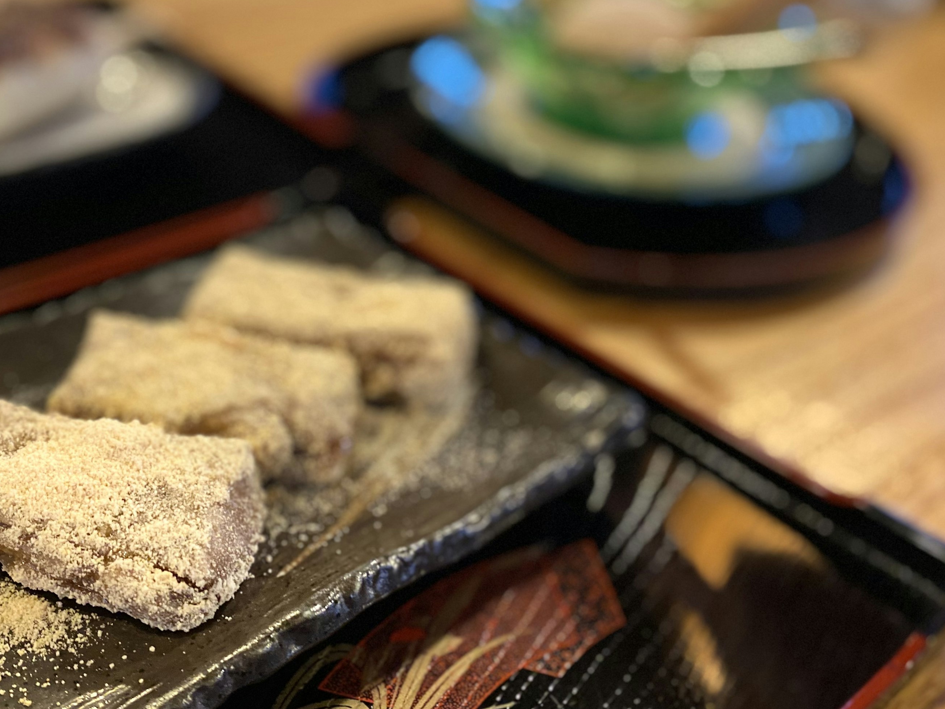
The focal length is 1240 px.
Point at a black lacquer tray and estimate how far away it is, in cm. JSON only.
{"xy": [617, 219], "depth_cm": 38.9}
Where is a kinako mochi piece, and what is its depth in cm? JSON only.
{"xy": [87, 508], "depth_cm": 23.6}
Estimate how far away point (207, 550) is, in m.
0.233
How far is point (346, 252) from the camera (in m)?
0.350
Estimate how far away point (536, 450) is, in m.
0.288
